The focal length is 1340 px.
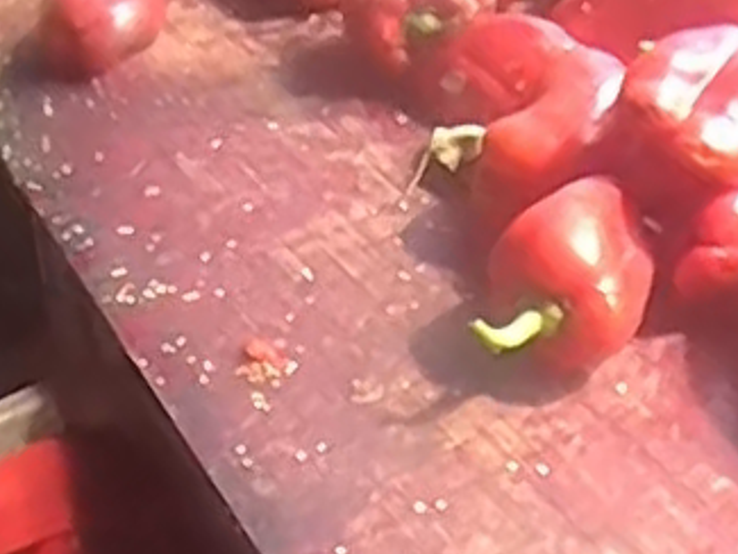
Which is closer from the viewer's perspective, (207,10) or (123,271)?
(123,271)

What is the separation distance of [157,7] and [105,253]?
0.27 meters

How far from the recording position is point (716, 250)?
667 millimetres

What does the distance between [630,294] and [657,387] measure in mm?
50

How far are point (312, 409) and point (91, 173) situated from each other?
10.35 inches

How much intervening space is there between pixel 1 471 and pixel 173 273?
145 millimetres

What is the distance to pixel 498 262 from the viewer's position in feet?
2.14

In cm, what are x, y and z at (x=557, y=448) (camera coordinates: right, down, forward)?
(8.7, 8.0, 63.1)

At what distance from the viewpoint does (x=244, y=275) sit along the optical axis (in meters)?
0.74

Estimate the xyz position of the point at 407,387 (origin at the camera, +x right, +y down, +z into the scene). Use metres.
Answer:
(0.019, 0.055, 0.670)

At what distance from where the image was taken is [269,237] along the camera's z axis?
77.1 cm

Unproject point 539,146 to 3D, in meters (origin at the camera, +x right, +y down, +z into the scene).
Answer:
(0.088, -0.068, 0.709)

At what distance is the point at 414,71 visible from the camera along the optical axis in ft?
2.83

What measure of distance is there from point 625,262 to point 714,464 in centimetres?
10.1

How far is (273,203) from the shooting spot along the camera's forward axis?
0.80 metres

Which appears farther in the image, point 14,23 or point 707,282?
point 14,23

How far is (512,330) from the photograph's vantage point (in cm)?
61.5

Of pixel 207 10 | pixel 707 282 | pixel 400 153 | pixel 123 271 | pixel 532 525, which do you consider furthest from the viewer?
pixel 207 10

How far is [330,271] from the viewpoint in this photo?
743 millimetres

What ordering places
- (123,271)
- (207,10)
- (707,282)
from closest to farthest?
(707,282) → (123,271) → (207,10)

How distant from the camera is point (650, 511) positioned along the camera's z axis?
1.966ft

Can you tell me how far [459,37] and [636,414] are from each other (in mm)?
303

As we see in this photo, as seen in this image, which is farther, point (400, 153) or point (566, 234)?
point (400, 153)
